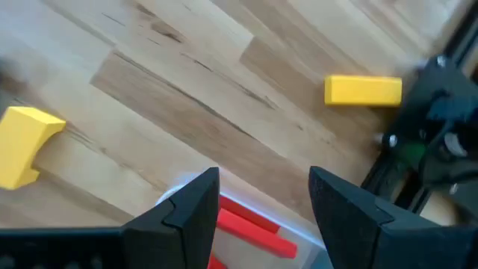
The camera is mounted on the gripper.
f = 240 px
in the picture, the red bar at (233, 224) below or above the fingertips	below
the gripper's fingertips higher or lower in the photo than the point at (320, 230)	higher
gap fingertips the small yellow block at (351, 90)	8.0 in
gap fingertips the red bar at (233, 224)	6.4 in
